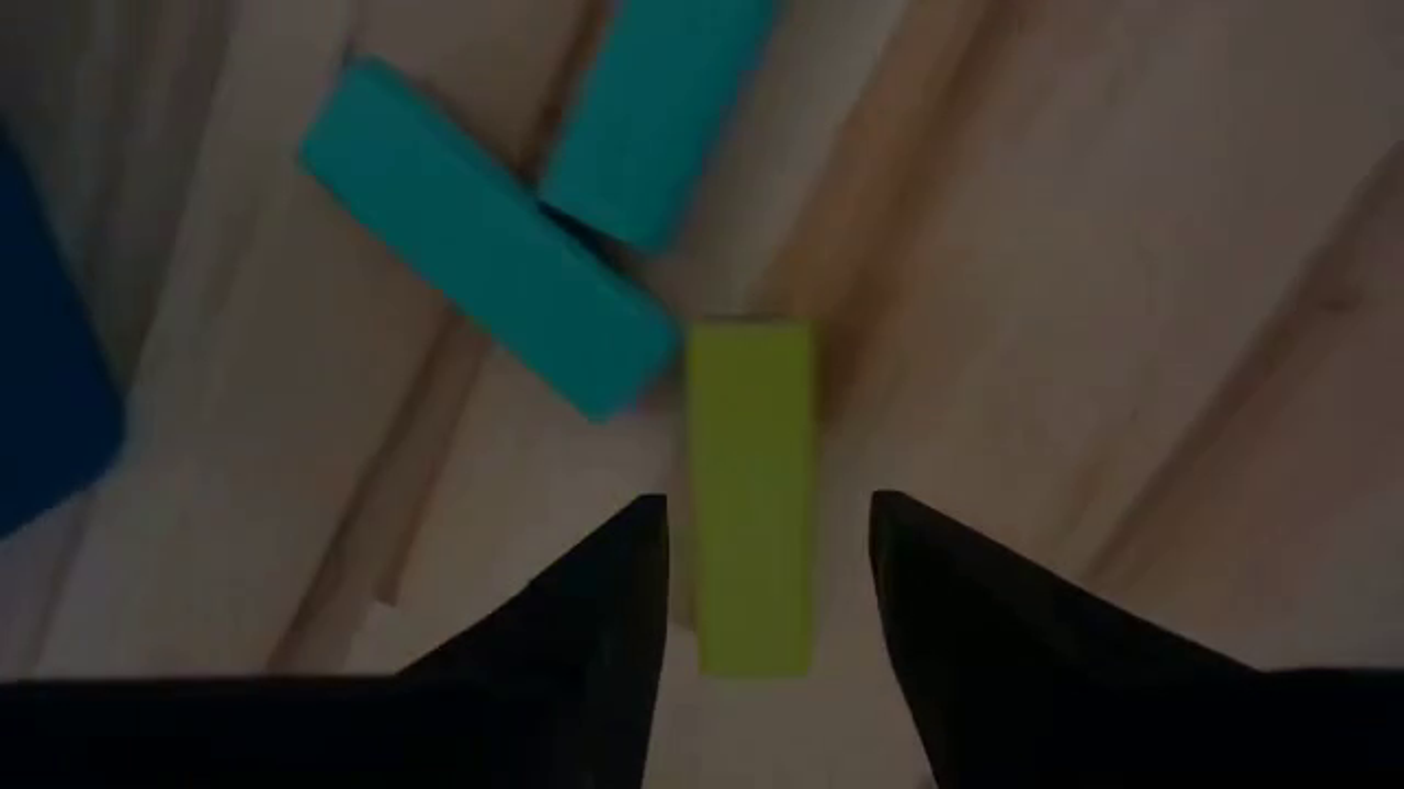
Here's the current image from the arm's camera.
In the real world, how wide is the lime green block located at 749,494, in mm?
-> 24 mm
